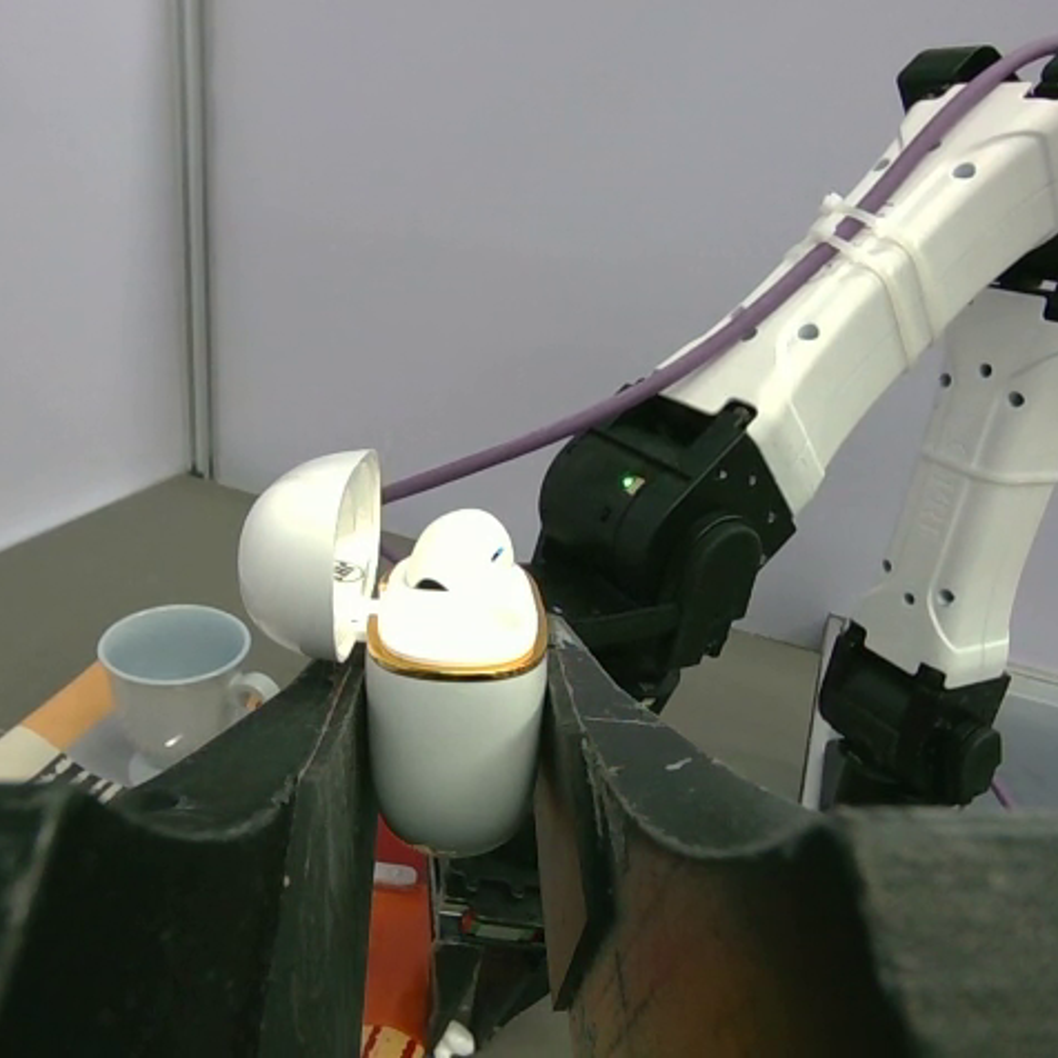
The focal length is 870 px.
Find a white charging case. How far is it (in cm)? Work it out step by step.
Pixel: (456, 656)
Edge pixels: (304, 465), (527, 805)
Apparent span = sqrt((527 - 304)^2 + (805 - 465)^2) = 407 px
Actual span: about 5.0 cm
Distance = focal length * actual span / apparent span = 870 * 5.0 / 407 = 10.7 cm
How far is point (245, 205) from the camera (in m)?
0.926
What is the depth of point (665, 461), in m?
0.306
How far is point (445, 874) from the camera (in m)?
0.359
